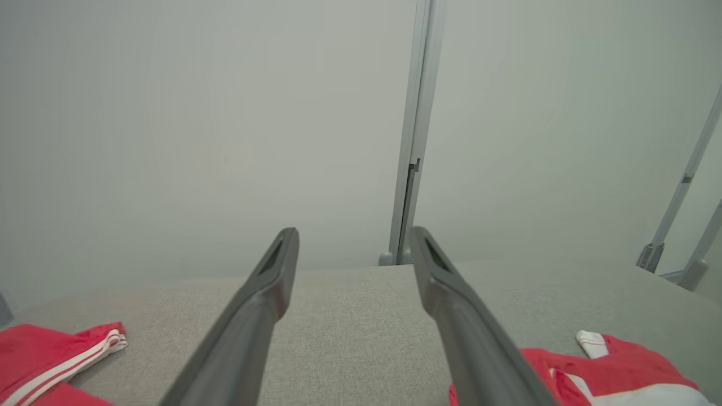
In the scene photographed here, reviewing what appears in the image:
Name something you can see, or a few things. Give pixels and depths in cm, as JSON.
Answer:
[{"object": "garment", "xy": [620, 367], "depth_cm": 23.5}]

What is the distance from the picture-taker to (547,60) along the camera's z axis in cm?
68.6

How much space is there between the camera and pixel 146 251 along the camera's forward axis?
629 mm

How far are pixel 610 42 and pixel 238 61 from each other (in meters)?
0.911

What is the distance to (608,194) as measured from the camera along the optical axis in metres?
0.859

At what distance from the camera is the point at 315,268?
2.448 feet

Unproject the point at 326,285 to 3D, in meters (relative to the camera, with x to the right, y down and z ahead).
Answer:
(-0.048, 0.133, 0.410)

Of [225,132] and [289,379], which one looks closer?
[289,379]

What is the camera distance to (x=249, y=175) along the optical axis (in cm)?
62.6

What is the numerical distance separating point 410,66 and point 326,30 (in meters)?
0.201

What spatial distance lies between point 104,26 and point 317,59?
14.76 inches

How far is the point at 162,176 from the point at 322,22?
0.461 metres

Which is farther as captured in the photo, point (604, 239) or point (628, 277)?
point (604, 239)

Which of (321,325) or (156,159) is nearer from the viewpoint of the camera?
(321,325)

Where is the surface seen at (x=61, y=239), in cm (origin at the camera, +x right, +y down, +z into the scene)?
(-64.5, 9.6, 57.5)

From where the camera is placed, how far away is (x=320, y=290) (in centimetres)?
39.7

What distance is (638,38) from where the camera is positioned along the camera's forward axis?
70.2 centimetres

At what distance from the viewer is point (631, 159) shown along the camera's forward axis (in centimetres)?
82.7
